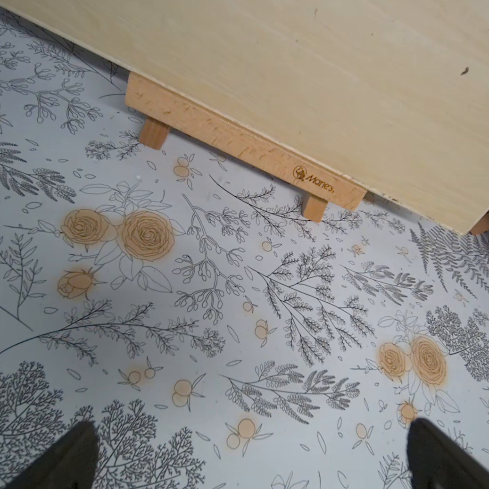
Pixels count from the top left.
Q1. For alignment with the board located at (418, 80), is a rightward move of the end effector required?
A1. yes

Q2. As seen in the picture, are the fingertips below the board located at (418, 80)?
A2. yes

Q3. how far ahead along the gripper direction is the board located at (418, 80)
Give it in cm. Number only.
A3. 18.8

